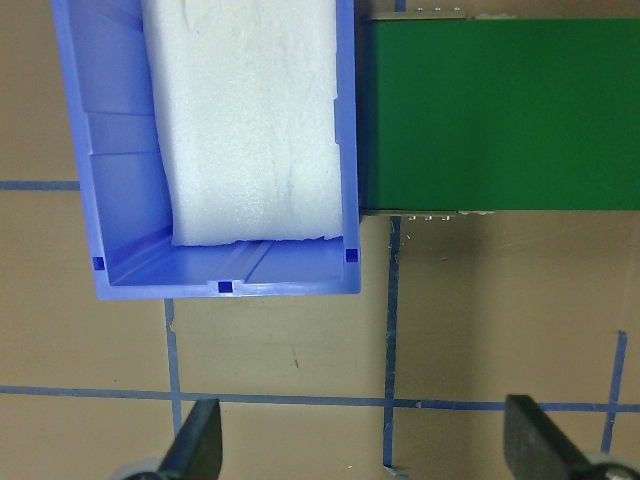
1. What is the distance between pixel column 450, row 249 and pixel column 257, row 173, measured point to point?
[A] 20.5 centimetres [B] 32.4 centimetres
[A] 20.5 centimetres
2. In terms of distance to the camera, which is greater: pixel column 365, row 409 or pixel column 257, row 173?
[A] pixel column 365, row 409 [B] pixel column 257, row 173
[A] pixel column 365, row 409
3. How far from the camera would you say pixel column 326, row 382 is?
[A] 30.9 centimetres [B] 50.6 centimetres
[B] 50.6 centimetres
4. i need the depth for pixel column 601, row 242
[A] 10.7 centimetres [B] 45.8 centimetres [C] 28.2 centimetres [D] 17.4 centimetres
[B] 45.8 centimetres
